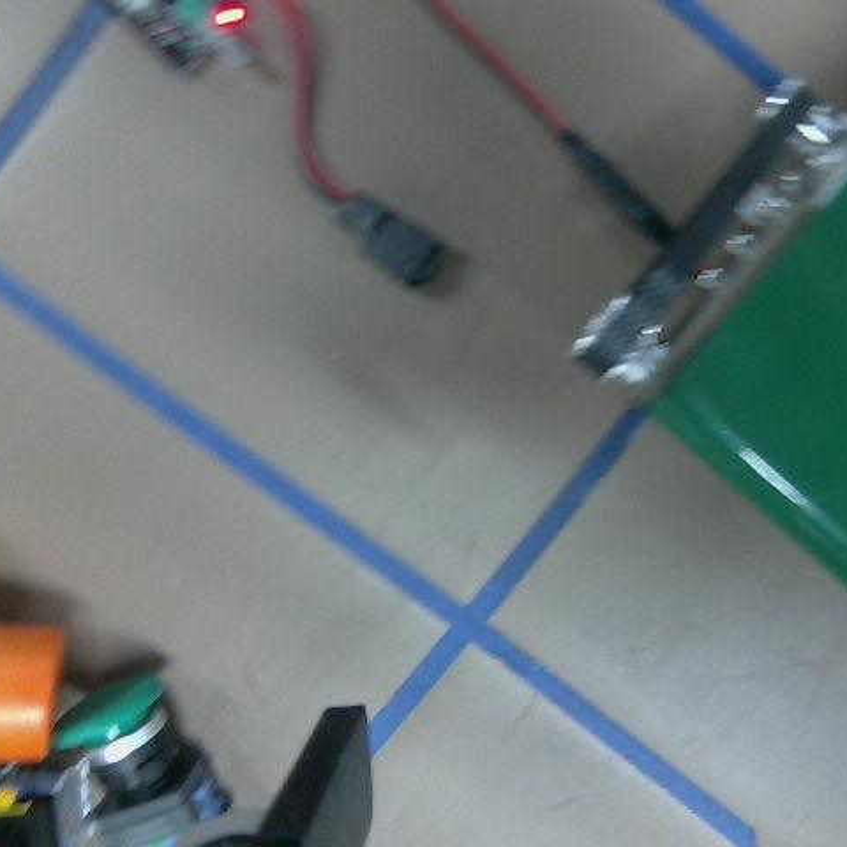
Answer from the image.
To slide the green button at (113, 710) away from the centre of the photo, which side of it should I push, left or right?
right

To approach the orange cylinder at (20, 657) from its side facing away from the gripper, should you come in from the left or right, in the camera's view?
left

Which side of the orange cylinder at (20, 657) do I nudge, left or right, so it ends up closer to the middle of the image?
left

